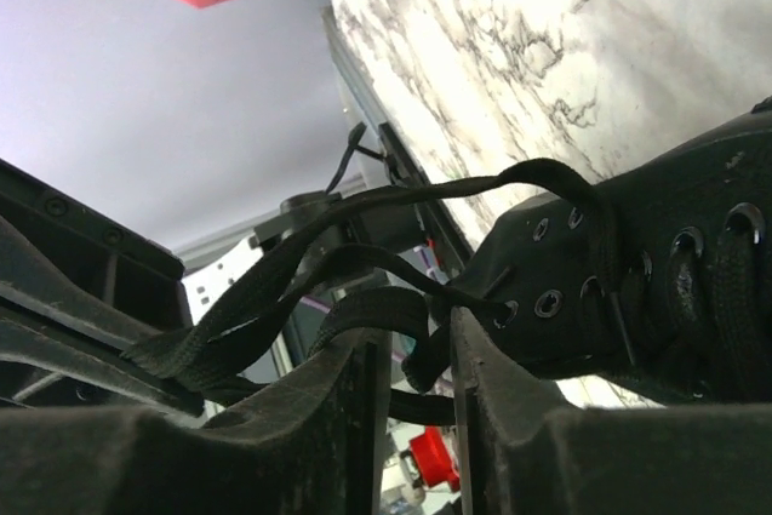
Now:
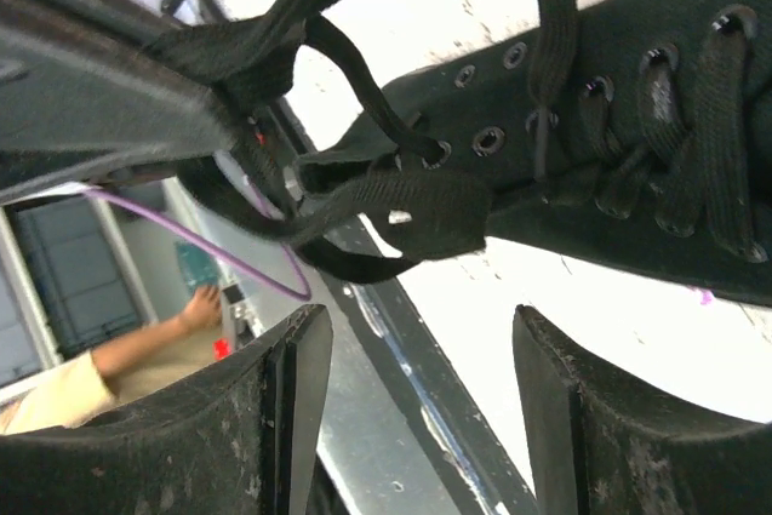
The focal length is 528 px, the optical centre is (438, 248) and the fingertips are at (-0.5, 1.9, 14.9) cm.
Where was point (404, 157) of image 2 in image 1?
[477, 320]
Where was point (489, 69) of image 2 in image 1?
[558, 226]
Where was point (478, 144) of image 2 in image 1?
[539, 308]
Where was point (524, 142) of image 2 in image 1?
[576, 310]
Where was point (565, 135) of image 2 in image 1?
[610, 312]
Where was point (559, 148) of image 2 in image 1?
[605, 326]
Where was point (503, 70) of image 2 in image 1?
[568, 230]
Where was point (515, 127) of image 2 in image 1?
[573, 292]
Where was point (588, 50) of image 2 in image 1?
[632, 219]
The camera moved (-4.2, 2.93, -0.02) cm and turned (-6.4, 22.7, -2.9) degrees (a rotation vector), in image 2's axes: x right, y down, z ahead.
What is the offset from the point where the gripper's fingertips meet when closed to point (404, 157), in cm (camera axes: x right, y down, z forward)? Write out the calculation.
Match in image 1: (477, 320)
Lens distortion: small
Without the rotation = (477, 320) rotated by (6.4, -22.7, 2.9) degrees = (260, 258)
Shift in x = 260 − 404 = -144 px
Pixels from centre = 260 − 438 = -178 px
Depth = (focal length × move right − pixels from centre × move ahead) / shift = (528 × (-4.2) − (-178) × (-0.02)) / (-144) = (-2217.6 − 3.56) / (-144) = -2221.16 / (-144) = 15.4 cm
Right of the camera = (x − centre x) × depth / focal length = (404 − 438) × 15.4 / 528 = -1.0 cm
Down from the camera = (y − centre y) × depth / focal length = (157 − 248) × 15.4 / 528 = -2.7 cm
Offset = (right, down, depth) − fingertips = (-1.0, -2.7, 15.4) − (-0.5, 1.9, 14.9) = (-0.5, -4.6, 0.5) cm
Would the fingertips close on that exact spot? no
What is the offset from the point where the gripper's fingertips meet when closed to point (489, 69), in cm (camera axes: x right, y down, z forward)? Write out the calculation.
Match in image 1: (558, 226)
Lens distortion: small
Without the rotation = (558, 226) rotated by (6.4, -22.7, 2.9) degrees = (348, 167)
Shift in x = 348 − 489 = -141 px
Pixels from centre = 348 − 438 = -90 px
Depth = (focal length × move right − pixels from centre × move ahead) / shift = (528 × (-4.2) − (-90) × (-0.02)) / (-141) = (-2217.6 − 1.8) / (-141) = -2219.4 / (-141) = 15.7 cm
Right of the camera = (x − centre x) × depth / focal length = (489 − 438) × 15.7 / 528 = 1.5 cm
Down from the camera = (y − centre y) × depth / focal length = (69 − 248) × 15.7 / 528 = -5.3 cm
Offset = (right, down, depth) − fingertips = (1.5, -5.3, 15.7) − (-0.5, 1.9, 14.9) = (2.0, -7.2, 0.8) cm
Would the fingertips close on that exact spot? no
